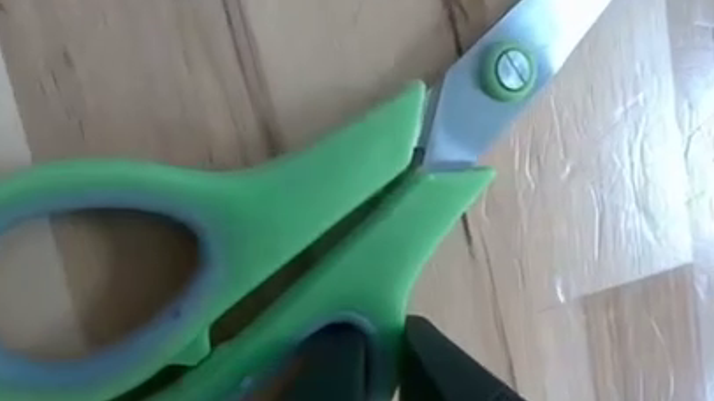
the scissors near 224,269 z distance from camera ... 3.6 inches
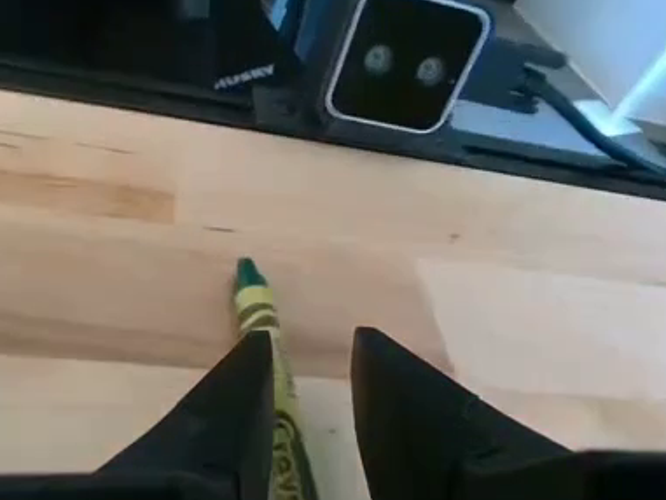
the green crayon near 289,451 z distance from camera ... 4.2 inches
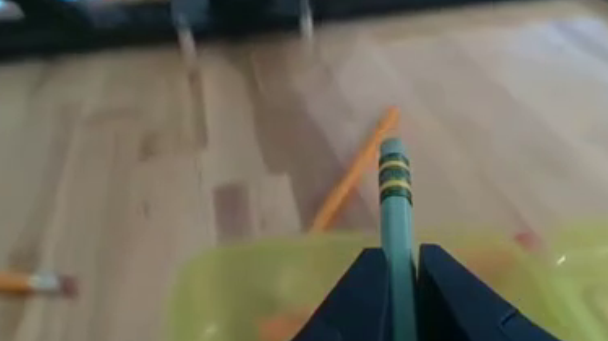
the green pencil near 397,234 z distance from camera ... 4.3 inches
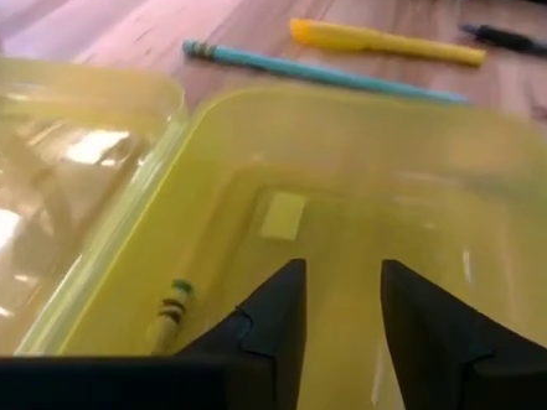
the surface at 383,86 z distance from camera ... 9.6 inches
